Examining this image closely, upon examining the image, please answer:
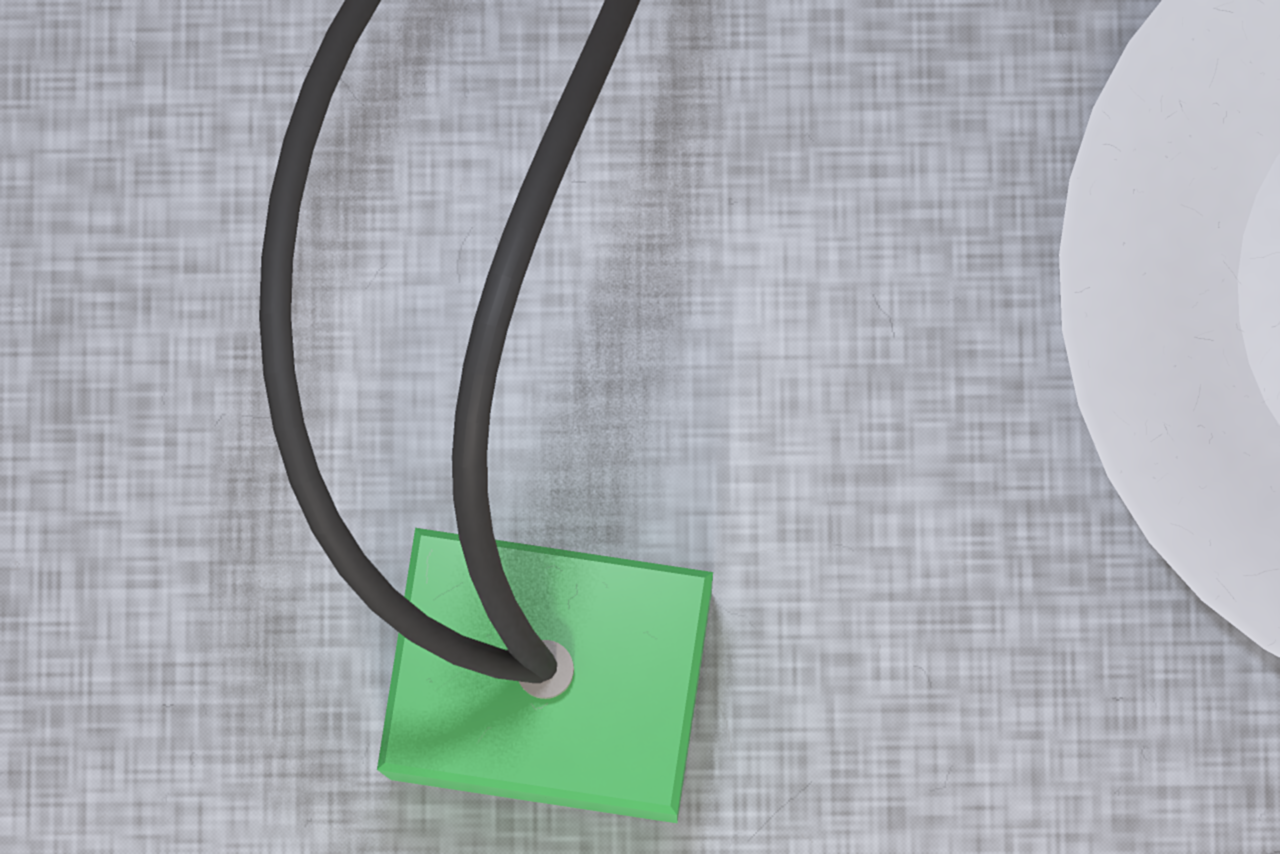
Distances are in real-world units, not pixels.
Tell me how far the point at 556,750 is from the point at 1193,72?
0.255m

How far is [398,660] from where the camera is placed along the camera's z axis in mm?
1093

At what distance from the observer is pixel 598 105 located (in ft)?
3.837

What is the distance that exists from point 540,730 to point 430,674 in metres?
0.032

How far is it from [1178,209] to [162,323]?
0.913 ft

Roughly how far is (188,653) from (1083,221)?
268mm

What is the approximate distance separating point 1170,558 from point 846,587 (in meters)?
0.088

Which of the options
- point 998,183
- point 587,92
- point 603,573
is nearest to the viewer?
point 587,92

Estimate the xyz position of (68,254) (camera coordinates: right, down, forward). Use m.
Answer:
(-0.157, -0.047, 1.166)

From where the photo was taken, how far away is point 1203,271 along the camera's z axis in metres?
1.154

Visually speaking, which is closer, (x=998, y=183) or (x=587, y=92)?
(x=587, y=92)

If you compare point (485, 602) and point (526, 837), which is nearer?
point (485, 602)

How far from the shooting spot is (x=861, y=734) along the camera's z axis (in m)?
1.146

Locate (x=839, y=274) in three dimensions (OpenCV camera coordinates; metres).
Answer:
(0.054, -0.042, 1.163)

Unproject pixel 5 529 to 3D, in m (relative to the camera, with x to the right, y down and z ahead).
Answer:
(-0.172, 0.028, 1.156)

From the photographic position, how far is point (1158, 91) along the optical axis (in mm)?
1149

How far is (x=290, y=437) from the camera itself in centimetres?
97.3

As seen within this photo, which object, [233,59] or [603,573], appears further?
[233,59]

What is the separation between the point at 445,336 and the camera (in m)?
1.162

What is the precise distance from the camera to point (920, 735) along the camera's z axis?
114.6cm

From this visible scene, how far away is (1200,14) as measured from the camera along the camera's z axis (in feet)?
3.774

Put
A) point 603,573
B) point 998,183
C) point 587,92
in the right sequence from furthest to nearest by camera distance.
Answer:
point 998,183 > point 603,573 > point 587,92

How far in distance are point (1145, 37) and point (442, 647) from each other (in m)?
0.269
